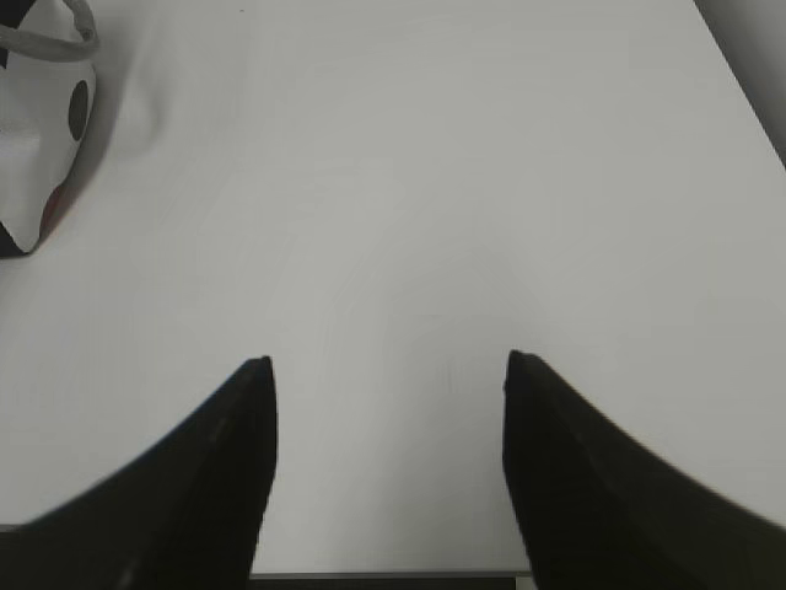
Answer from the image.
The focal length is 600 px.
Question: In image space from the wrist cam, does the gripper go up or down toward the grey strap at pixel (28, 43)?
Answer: up

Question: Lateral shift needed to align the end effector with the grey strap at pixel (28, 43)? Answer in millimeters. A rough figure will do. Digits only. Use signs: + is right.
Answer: -215

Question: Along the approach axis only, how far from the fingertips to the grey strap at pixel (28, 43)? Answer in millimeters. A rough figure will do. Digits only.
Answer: 303

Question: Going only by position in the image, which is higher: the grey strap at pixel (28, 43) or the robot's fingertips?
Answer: the grey strap at pixel (28, 43)

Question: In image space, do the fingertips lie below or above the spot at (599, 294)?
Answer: below

